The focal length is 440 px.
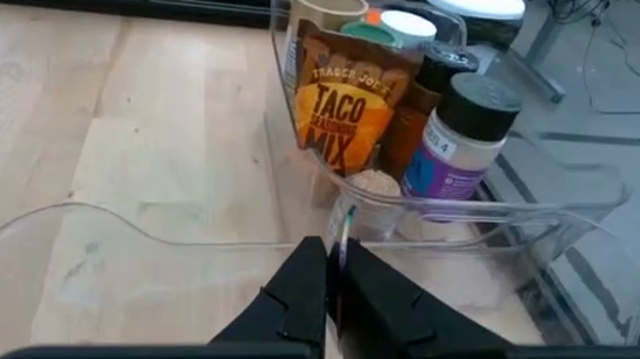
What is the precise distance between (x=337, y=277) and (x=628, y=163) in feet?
8.400

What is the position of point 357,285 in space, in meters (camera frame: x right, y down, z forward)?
(0.006, 0.019, 0.079)

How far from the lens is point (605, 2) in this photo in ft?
12.615

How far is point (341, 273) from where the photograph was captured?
8.8cm

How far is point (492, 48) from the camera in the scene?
5.690 feet

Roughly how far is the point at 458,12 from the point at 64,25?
1410 millimetres

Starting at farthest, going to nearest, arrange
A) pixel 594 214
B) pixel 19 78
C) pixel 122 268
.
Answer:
pixel 19 78
pixel 122 268
pixel 594 214

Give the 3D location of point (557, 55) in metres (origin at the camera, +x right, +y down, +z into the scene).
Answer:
(1.550, -0.819, 3.037)

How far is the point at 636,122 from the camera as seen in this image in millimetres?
2521

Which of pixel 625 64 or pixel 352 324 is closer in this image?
pixel 352 324

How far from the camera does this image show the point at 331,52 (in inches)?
10.63

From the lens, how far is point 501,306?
297 mm

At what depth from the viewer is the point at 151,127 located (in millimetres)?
353

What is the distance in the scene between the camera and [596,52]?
3231 mm

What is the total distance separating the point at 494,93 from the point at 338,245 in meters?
0.205

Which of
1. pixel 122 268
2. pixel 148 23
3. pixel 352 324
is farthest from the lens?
pixel 148 23

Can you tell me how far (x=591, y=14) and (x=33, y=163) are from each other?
4.291 m

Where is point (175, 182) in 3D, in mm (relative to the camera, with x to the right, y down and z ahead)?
(-105, 2, 312)

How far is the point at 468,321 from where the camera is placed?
2.62 inches

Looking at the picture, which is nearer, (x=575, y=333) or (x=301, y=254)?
(x=301, y=254)

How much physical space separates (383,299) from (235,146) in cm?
29.9

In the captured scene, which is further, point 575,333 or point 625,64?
point 625,64

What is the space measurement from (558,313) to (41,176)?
34.8 centimetres
